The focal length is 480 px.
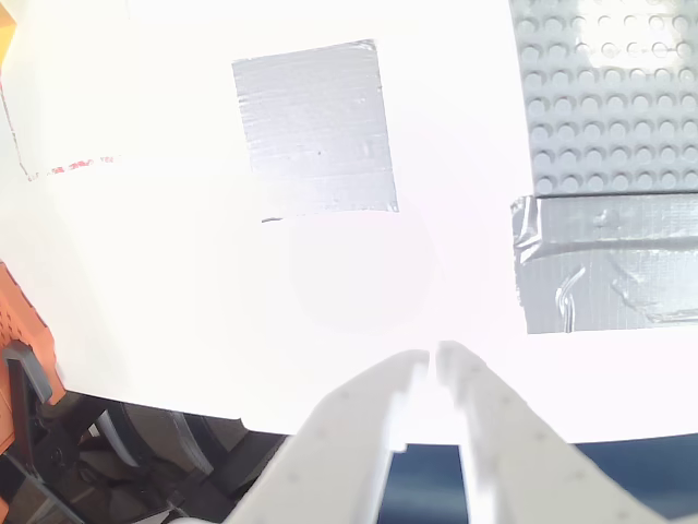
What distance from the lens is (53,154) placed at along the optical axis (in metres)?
0.228

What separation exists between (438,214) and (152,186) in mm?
139

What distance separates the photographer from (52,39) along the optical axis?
0.207 m

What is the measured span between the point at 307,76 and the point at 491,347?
0.141m

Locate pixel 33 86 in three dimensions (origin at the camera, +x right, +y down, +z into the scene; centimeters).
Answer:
(-20.1, -8.2, 21.9)

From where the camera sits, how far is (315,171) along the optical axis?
0.653 feet

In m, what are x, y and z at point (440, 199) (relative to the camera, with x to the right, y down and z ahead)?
(0.023, -0.012, 0.192)

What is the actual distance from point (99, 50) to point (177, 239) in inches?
4.16

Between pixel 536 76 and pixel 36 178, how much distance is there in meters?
0.275

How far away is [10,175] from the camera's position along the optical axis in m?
0.242

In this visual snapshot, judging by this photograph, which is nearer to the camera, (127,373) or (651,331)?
(651,331)

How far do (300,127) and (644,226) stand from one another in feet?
0.483

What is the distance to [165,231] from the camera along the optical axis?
224mm

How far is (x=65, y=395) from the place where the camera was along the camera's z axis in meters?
0.284

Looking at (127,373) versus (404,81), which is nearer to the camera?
(404,81)

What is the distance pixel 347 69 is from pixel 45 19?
183 mm

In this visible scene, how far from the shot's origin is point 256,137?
0.654 feet

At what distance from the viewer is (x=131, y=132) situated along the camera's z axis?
0.212 m

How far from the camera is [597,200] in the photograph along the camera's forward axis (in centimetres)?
17.8

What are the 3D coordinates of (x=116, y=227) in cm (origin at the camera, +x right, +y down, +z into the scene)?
(-14.2, -0.1, 23.1)
